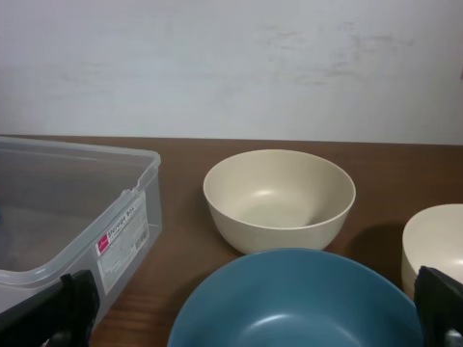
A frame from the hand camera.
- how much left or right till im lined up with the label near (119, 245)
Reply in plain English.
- For the label near (119, 245): 11.2 cm to the left.
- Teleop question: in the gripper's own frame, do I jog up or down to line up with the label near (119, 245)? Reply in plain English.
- For pointing at the label near (119, 245), the required vertical shift in the gripper frame is down.
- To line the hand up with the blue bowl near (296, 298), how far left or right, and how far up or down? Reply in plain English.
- The move is 4.0 cm to the right and 13.5 cm down.
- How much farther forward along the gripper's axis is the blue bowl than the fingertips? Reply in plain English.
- The blue bowl is 12.4 cm ahead.
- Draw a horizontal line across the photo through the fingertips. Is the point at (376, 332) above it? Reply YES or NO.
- NO.
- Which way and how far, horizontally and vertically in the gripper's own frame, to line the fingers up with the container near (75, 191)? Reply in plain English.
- Aligning the claw with the container near (75, 191) in the gripper frame takes 21.2 cm to the left and 10.7 cm down.
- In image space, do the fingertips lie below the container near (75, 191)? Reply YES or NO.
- YES.
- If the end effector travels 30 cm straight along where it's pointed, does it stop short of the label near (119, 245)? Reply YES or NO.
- NO
